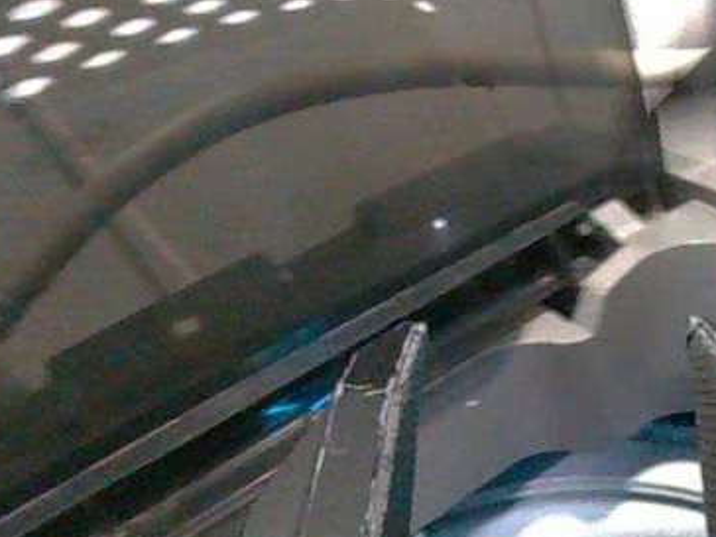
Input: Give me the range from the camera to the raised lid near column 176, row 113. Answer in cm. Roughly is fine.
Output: The raised lid near column 176, row 113 sits about 27cm away.
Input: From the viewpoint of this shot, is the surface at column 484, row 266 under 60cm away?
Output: yes
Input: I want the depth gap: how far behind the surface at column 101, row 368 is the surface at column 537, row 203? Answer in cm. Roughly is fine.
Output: Estimated 5cm.
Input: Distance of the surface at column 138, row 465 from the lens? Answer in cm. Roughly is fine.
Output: Looks like 29cm.
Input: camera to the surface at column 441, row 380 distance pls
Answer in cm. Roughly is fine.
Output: Estimated at 33cm.
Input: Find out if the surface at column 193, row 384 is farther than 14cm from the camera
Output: yes
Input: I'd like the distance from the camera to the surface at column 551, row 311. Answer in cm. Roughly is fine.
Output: Around 33cm.
